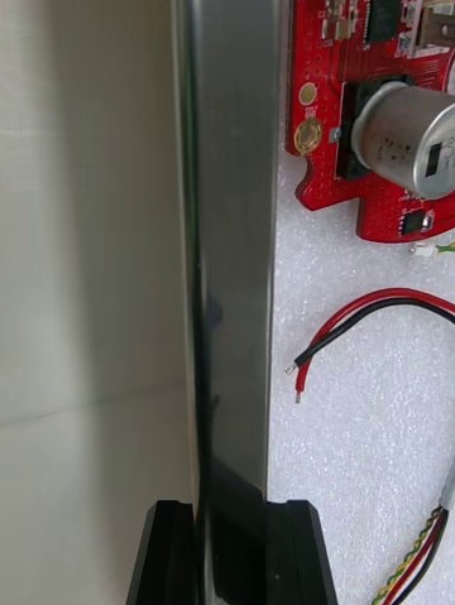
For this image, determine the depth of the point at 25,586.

around 0.163 m

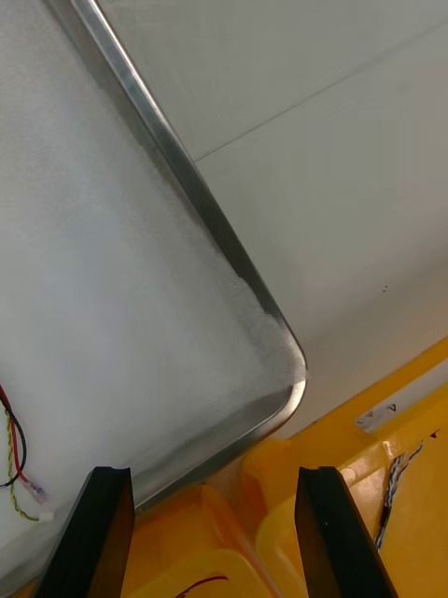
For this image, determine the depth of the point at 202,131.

around 0.222 m

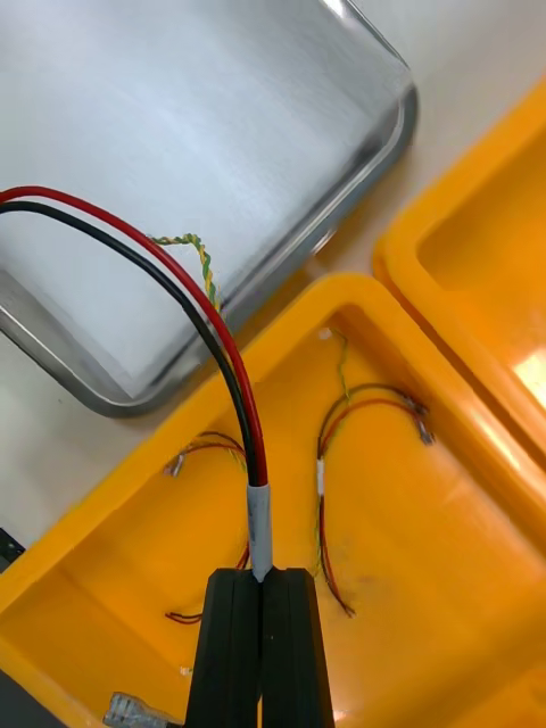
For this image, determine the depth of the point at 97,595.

around 0.320 m

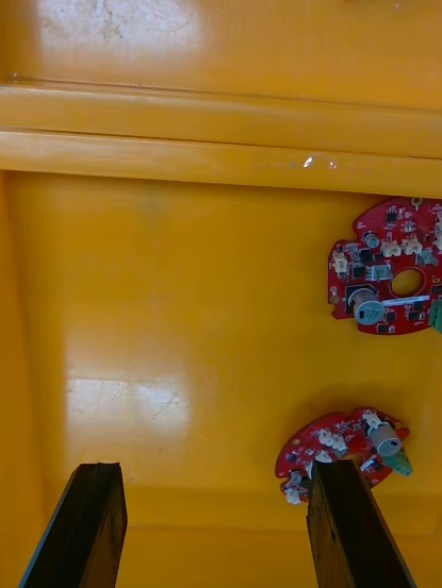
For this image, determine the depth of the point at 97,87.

around 0.202 m

